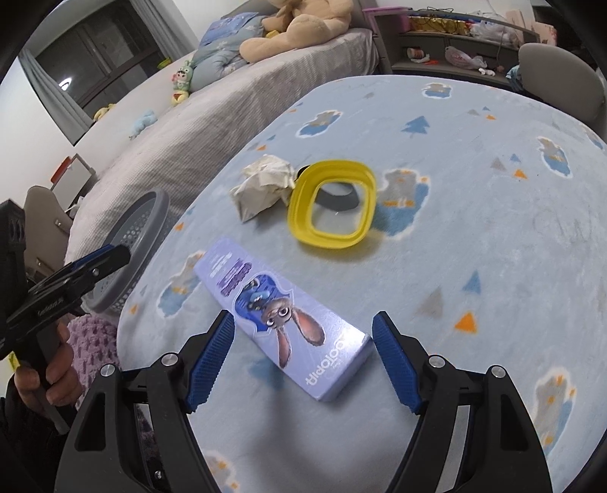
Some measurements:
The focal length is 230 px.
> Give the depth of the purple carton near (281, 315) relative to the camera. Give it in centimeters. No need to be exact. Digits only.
13
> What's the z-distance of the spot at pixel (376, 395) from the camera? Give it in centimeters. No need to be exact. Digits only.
11
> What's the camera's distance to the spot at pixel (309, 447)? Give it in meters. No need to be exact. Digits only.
0.11
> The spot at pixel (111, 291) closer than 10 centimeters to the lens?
no
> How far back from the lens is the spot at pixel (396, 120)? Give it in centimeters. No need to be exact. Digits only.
26
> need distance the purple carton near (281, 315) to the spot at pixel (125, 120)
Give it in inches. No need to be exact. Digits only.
83
